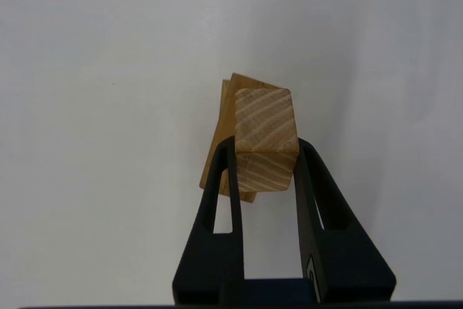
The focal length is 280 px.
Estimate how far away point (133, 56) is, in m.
0.164
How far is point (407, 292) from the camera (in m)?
0.195
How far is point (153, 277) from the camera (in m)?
0.195
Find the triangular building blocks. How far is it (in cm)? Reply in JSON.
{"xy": [265, 140], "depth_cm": 11.0}
